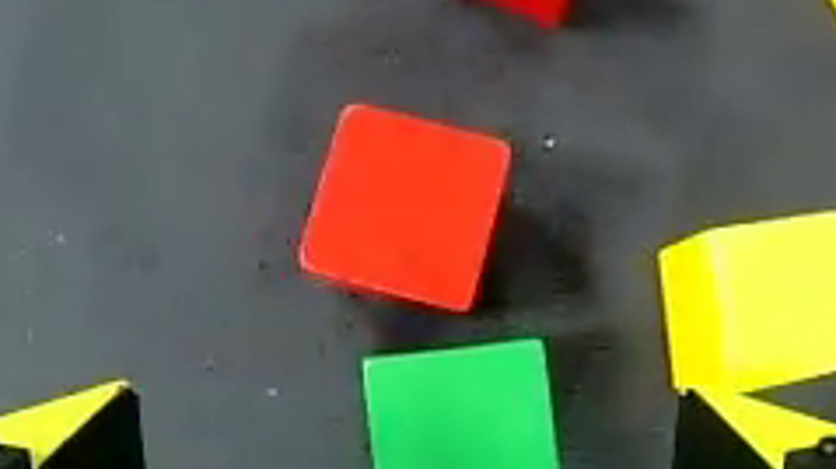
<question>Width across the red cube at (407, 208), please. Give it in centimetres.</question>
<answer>approximately 3.0 cm</answer>
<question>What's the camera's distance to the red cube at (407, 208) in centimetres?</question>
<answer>approximately 12.1 cm</answer>
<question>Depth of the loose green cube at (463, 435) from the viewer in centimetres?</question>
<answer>approximately 11.1 cm</answer>
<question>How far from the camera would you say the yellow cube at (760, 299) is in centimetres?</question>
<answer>approximately 11.8 cm</answer>
